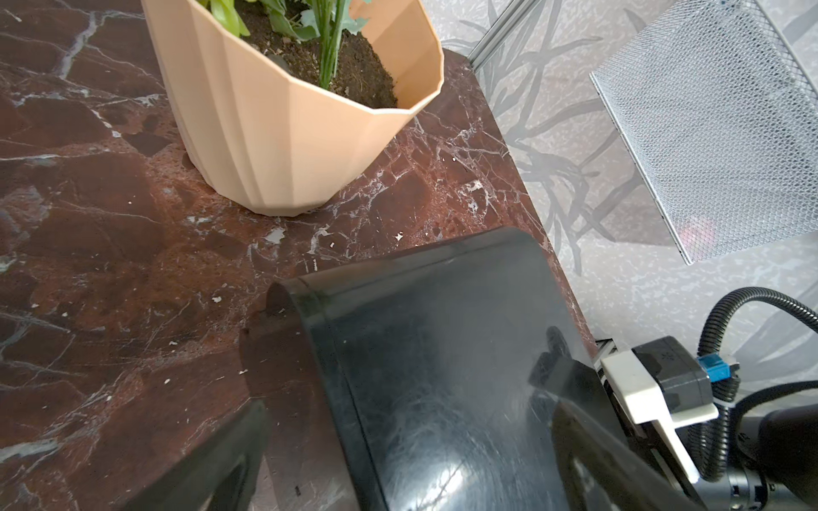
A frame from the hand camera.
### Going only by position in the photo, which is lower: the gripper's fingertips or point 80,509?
point 80,509

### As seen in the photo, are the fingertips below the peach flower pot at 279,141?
yes

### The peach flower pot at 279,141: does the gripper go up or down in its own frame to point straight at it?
up

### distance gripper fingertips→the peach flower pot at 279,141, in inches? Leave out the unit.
6.5

